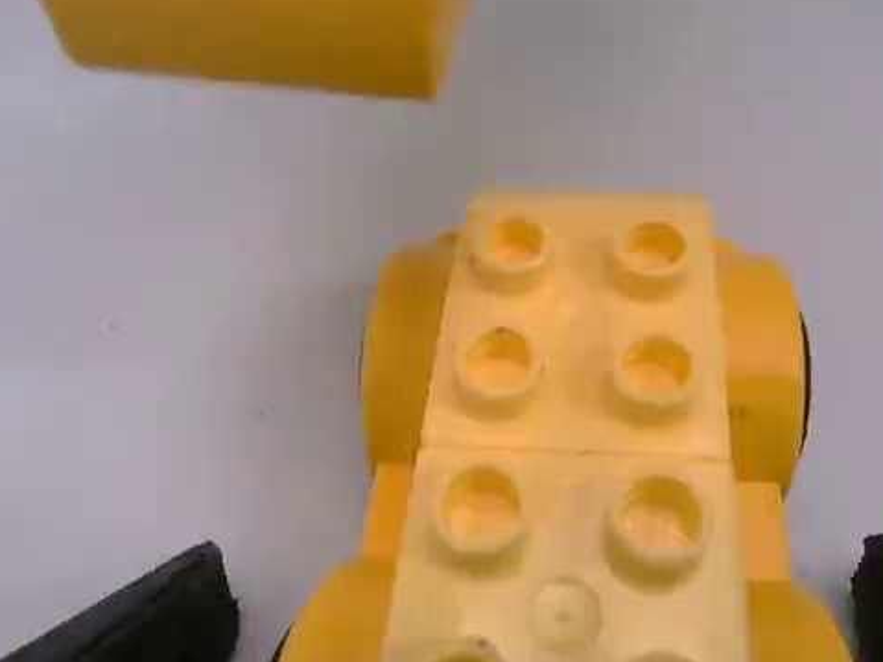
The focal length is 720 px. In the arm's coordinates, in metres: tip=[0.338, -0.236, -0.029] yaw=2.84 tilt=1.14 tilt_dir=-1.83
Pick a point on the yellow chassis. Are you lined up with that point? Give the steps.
Yellow chassis: at (572, 506)
Spot straight below the gripper: (544, 579)
Gap right in the image ≈ 0.005 m
Gap up in the image ≈ -0.004 m
Image right, in the arm's axes = (cos(yaw), sin(yaw)) = (cos(2.84), sin(2.84)) = (-0.955, 0.297)
Image up, in the arm's axes = (-sin(yaw), cos(yaw)) = (-0.297, -0.955)
Move = gap right × image right + gap up × image up = 0.005 × (-0.955, 0.297) + (-0.004) × (-0.297, -0.955) = (-0.004, 0.005) m
New position = tip + move = (0.338, -0.236) + (-0.004, 0.005) = (0.334, -0.231) m
Length of the move = √((-0.004)² + 0.005²) = 0.006 m
Lined up (within 0.02 m)? 0.006 < 0.02, so yes
